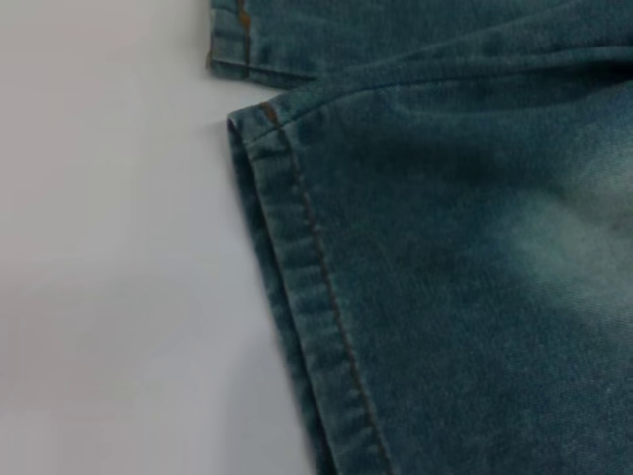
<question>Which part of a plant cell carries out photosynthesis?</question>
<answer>The chloroplast</answer>
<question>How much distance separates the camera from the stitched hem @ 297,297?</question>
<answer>Depth: 234 millimeters.</answer>
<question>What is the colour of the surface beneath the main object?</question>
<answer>White or pale grey</answer>
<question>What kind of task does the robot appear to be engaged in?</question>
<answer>Handling or folding a garment</answer>
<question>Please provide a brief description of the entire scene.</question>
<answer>A blue denim garment, apparently a pair of trousers or shorts, lies on a plain, pale surface. Two hemmed edges with brownish stitching are visible, and a faded patch appears towards the right. The image is slightly blurred.</answer>
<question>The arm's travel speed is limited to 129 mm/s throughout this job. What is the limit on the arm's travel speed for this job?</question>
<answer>The arm's travel speed is limited to 129 mm/s.</answer>
